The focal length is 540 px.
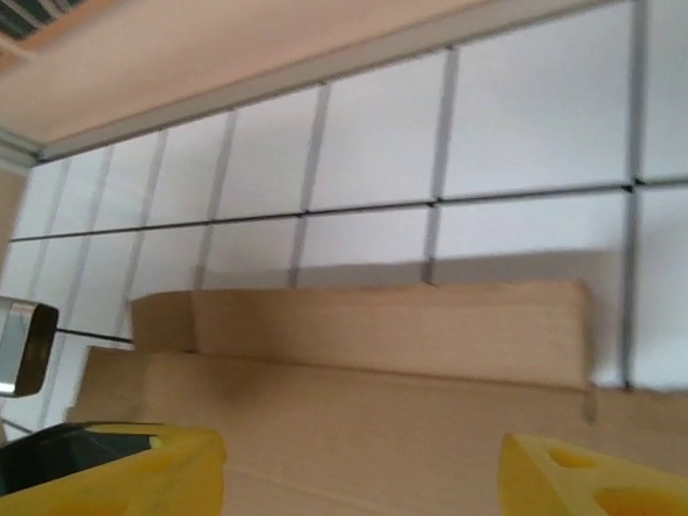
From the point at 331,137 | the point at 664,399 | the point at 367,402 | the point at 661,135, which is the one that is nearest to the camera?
the point at 664,399

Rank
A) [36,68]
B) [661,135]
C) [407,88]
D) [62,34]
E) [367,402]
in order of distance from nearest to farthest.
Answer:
[661,135]
[367,402]
[407,88]
[62,34]
[36,68]

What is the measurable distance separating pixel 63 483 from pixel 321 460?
0.807ft

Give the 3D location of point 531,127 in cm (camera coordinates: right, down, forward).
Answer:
(9.6, -6.7, 27.6)

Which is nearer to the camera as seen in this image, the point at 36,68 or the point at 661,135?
the point at 661,135

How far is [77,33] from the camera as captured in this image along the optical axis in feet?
1.469

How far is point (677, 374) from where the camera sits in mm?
209

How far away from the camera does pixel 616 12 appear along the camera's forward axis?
0.263 meters

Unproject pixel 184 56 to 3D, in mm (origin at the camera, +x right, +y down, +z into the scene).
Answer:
(-133, -169, 453)

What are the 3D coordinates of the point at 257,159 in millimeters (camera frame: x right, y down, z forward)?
(-65, -75, 409)

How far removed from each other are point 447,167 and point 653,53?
0.110 metres

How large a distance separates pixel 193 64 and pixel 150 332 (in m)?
0.229

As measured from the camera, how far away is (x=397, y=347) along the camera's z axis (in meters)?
0.291

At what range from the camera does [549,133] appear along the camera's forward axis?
26.9cm

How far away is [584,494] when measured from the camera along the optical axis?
0.222 ft

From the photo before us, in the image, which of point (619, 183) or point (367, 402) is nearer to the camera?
point (619, 183)

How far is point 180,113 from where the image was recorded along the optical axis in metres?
0.499

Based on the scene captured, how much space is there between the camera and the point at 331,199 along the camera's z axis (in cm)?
35.0

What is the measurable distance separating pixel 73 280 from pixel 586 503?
568 mm

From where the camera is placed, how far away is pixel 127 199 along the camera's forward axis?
0.518m

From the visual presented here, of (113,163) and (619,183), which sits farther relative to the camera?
(113,163)

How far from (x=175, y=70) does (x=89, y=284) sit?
0.719 ft
